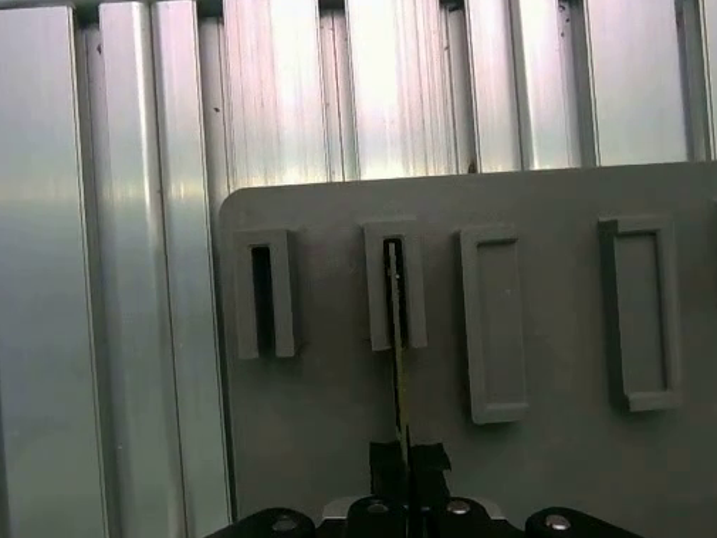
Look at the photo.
Range to pixel [338, 115]? 18.6 centimeters
Please tell me the depth of pixel [490, 491] as seen from the camera. 17.8 centimeters
Camera distance of pixel [199, 401]? 18.4 centimeters
How far from the camera would you say pixel [401, 46] is? 18.4 centimeters
